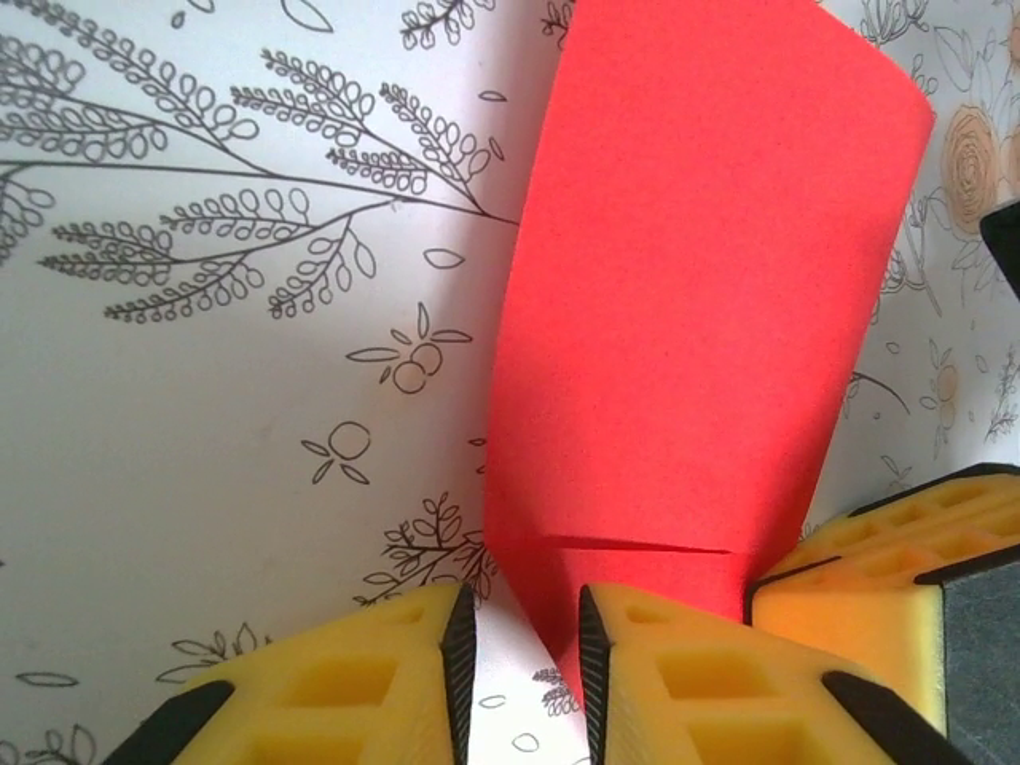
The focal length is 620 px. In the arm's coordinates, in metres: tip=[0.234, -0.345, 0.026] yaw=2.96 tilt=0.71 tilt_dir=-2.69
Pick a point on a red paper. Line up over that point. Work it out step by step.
Red paper: pixel (730, 150)
Going straight down, the gripper lands at: (487, 587)
Gap right in the picture ~ 0.045 m
Gap up in the picture ~ 0.075 m
Picture right, in the arm's axes = (cos(yaw), sin(yaw)) = (cos(2.96), sin(2.96)) = (-0.984, 0.181)
Picture up, in the arm's axes = (-sin(yaw), cos(yaw)) = (-0.181, -0.984)
Move = gap right * picture right + gap up * picture up = 0.045 * (-0.984, 0.181) + 0.075 * (-0.181, -0.984) = (-0.058, -0.066) m
Target = tip + move = (0.234, -0.345) + (-0.058, -0.066) = (0.176, -0.411) m
Length of the move = sqrt((-0.058)**2 + (-0.066)**2) = 0.088 m
Lined up before moving (within 0.02 m)? 0.088 >= 0.02, so no
